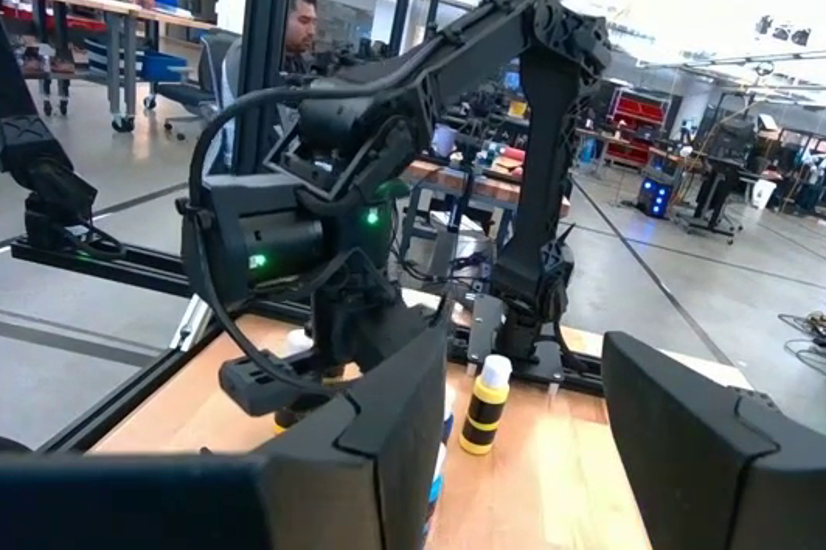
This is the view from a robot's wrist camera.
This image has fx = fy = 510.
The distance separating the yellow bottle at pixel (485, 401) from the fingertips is 38.8 centimeters.
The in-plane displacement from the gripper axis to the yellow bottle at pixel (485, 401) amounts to 0.9 centimeters left and 23.4 centimeters down.
